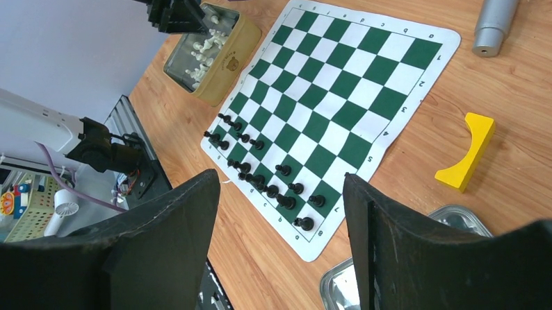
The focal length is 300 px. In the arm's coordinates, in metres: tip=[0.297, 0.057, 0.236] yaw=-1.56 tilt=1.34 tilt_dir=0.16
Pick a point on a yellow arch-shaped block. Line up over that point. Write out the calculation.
Yellow arch-shaped block: pixel (453, 176)
Going straight down, the gripper lands at: (399, 228)
Error right in the picture ~ 0.064 m
Error up in the picture ~ 0.040 m
Picture right, in the arm's axes = (cos(yaw), sin(yaw)) = (cos(-1.56), sin(-1.56)) = (0.011, -1.000)
Picture up, in the arm's axes = (-sin(yaw), cos(yaw)) = (1.000, 0.011)
Move = error right * picture right + error up * picture up = 0.064 * (0.011, -1.000) + 0.040 * (1.000, 0.011) = (0.041, -0.064) m
Target = tip + move = (0.297, 0.057) + (0.041, -0.064) = (0.338, -0.007) m
Distance to move = sqrt(0.041**2 + (-0.064)**2) = 0.076 m
Lined up before the move (within 0.02 m)? 0.076 >= 0.02, so no
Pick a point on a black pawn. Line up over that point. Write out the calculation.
Black pawn: pixel (304, 222)
Going straight down, the gripper lands at: (399, 228)
Error right in the picture ~ -0.114 m
Error up in the picture ~ 0.014 m
Picture right, in the arm's axes = (cos(yaw), sin(yaw)) = (cos(-1.56), sin(-1.56)) = (0.011, -1.000)
Picture up, in the arm's axes = (-sin(yaw), cos(yaw)) = (1.000, 0.011)
Move = error right * picture right + error up * picture up = -0.114 * (0.011, -1.000) + 0.014 * (1.000, 0.011) = (0.013, 0.114) m
Target = tip + move = (0.297, 0.057) + (0.013, 0.114) = (0.310, 0.171) m
Distance to move = sqrt(0.013**2 + 0.114**2) = 0.115 m
Lined up before the move (within 0.02 m)? 0.115 >= 0.02, so no
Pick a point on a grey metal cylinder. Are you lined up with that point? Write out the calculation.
Grey metal cylinder: pixel (486, 39)
Going straight down, the gripper lands at: (399, 228)
Error right in the picture ~ 0.123 m
Error up in the picture ~ 0.178 m
Picture right, in the arm's axes = (cos(yaw), sin(yaw)) = (cos(-1.56), sin(-1.56)) = (0.011, -1.000)
Picture up, in the arm's axes = (-sin(yaw), cos(yaw)) = (1.000, 0.011)
Move = error right * picture right + error up * picture up = 0.123 * (0.011, -1.000) + 0.178 * (1.000, 0.011) = (0.179, -0.121) m
Target = tip + move = (0.297, 0.057) + (0.179, -0.121) = (0.476, -0.064) m
Distance to move = sqrt(0.179**2 + (-0.121)**2) = 0.216 m
Lined up (within 0.02 m)? 0.216 >= 0.02, so no
